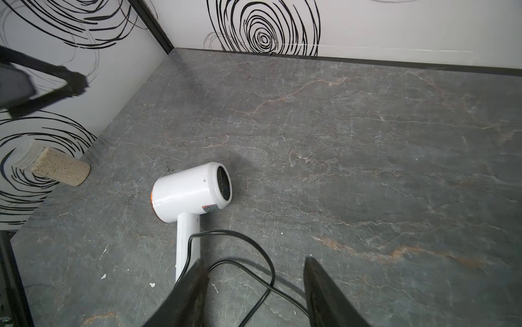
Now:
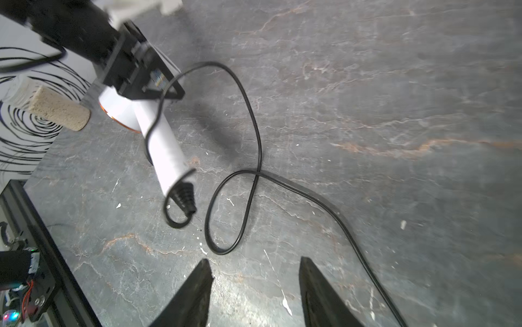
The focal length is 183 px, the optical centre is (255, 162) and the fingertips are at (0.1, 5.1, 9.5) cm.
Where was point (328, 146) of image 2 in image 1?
[310, 239]
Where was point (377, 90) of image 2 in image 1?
[354, 188]
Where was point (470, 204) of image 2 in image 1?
[442, 323]
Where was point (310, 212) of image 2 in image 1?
[292, 311]
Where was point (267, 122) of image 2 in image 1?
[254, 204]
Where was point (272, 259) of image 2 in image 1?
out of view
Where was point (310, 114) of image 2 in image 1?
[294, 202]
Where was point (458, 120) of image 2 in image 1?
[425, 229]
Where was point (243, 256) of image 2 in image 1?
out of view
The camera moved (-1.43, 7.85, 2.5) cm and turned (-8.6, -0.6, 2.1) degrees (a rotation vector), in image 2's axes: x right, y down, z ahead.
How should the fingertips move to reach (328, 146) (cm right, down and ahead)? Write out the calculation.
In image 1: (310, 239)
Lens distortion: small, but non-square pixels can throw off triangulation
Depth by eye ≈ 24.4 cm
Right of the camera = (x - centre x) * depth / focal length = (328 - 255) * 24.4 / 183 = 9.7 cm
Down from the camera = (y - centre y) * depth / focal length = (146 - 162) * 24.4 / 183 = -2.1 cm
Offset = (right, down, depth) - fingertips = (9.7, -2.1, 24.4) - (0.1, 5.1, 9.5) = (9.6, -7.2, 14.9) cm
Would the fingertips close on that exact spot? no
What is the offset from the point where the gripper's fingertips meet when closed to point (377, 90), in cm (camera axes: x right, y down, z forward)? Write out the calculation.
In image 1: (354, 188)
Lens distortion: small, but non-square pixels can throw off triangulation
Depth by eye ≈ 24.4 cm
Right of the camera ≈ 16.4 cm
Down from the camera ≈ -8.9 cm
Offset = (right, down, depth) - fingertips = (16.4, -8.9, 24.4) - (0.1, 5.1, 9.5) = (16.3, -14.0, 14.9) cm
Would the fingertips close on that exact spot? no
